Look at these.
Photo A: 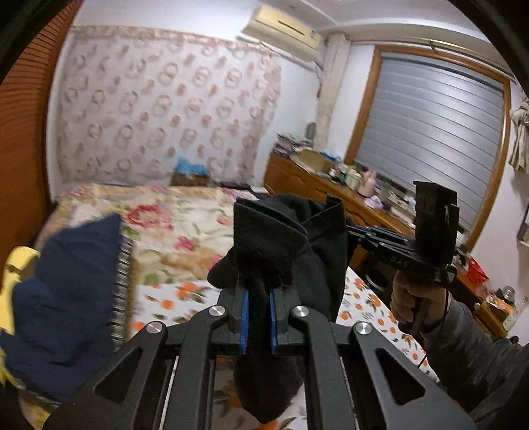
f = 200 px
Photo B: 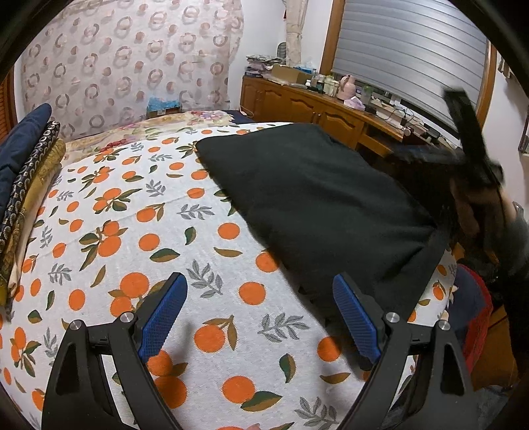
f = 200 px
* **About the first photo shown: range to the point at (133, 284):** 26.2 centimetres
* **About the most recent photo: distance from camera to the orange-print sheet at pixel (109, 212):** 18.6 centimetres
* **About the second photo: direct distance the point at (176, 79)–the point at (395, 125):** 190.8 centimetres
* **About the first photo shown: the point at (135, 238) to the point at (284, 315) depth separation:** 68.3 centimetres
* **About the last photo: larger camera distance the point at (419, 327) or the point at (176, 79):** The point at (176, 79)
